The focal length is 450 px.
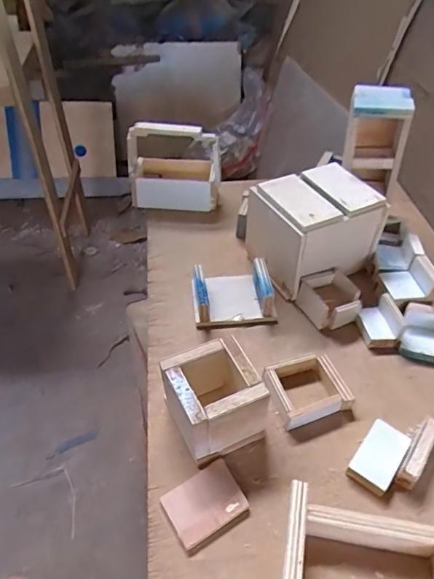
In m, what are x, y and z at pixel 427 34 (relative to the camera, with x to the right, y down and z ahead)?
(0.547, -0.663, 1.178)

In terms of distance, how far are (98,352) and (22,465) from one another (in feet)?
1.39

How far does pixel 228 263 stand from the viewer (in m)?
0.76

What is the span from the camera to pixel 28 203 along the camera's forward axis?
2232 mm

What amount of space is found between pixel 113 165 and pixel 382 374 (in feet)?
7.17

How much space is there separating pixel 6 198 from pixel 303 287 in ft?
6.47

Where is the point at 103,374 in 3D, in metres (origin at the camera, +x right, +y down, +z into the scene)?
(-0.381, 0.284, 1.512)

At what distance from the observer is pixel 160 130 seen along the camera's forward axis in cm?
80.0

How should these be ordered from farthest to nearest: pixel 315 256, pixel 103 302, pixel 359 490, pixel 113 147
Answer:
pixel 113 147, pixel 103 302, pixel 315 256, pixel 359 490

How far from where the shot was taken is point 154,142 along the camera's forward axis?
83.6 cm

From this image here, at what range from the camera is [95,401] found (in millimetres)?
1430

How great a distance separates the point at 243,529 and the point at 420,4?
131.3 centimetres

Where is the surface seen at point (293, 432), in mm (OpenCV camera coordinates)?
(92, 172, 542)

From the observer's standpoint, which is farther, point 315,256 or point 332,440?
point 315,256

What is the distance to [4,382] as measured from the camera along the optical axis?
1.52 meters

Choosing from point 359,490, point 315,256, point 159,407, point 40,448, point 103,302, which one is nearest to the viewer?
point 359,490

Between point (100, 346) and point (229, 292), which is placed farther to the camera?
point (100, 346)

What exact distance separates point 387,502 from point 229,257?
1.426 feet

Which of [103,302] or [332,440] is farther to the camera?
[103,302]

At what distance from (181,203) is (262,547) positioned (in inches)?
23.51

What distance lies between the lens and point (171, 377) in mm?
498

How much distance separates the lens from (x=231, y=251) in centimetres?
78.5

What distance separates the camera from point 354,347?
637mm
